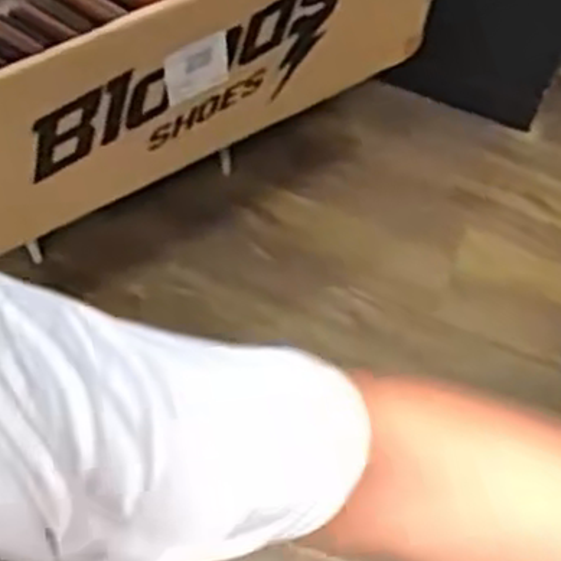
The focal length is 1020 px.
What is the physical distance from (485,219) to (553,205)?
127mm

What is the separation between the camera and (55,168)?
112.6 cm

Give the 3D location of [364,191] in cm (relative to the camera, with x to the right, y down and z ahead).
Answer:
(14.8, -15.9, 179.0)

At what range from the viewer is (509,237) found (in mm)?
1753

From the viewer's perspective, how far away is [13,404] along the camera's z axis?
0.923 feet

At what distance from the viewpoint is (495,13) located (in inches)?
70.40

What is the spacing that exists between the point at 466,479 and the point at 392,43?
941 mm

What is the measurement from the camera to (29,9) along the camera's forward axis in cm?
130.0

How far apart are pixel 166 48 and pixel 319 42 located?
23.6cm

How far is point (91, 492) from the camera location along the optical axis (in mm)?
311

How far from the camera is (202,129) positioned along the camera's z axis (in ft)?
4.067

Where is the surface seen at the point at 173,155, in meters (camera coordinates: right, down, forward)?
(-0.130, -0.155, 1.247)

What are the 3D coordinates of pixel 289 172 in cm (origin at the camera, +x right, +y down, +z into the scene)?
(1.6, -19.4, 181.0)

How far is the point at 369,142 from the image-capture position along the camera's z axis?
1796 mm

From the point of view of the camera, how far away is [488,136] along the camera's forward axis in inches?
71.68

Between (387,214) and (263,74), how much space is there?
2.082ft
